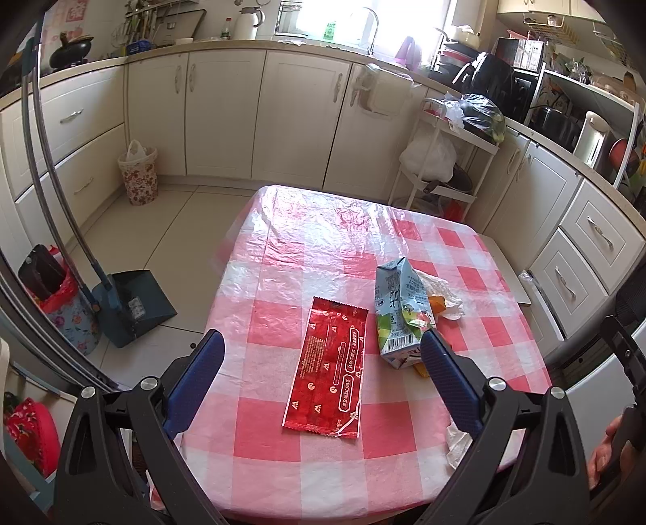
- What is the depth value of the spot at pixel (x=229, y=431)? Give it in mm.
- Depth: 163 millimeters.
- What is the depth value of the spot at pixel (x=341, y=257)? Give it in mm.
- Depth: 361 millimeters.
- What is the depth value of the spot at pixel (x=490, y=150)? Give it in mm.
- Depth: 827 millimeters.
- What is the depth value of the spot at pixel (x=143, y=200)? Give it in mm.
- Depth: 1012 millimeters.
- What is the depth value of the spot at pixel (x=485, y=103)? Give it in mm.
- Depth: 722 millimeters.
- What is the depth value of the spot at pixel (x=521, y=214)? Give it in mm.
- Depth: 771 millimeters.
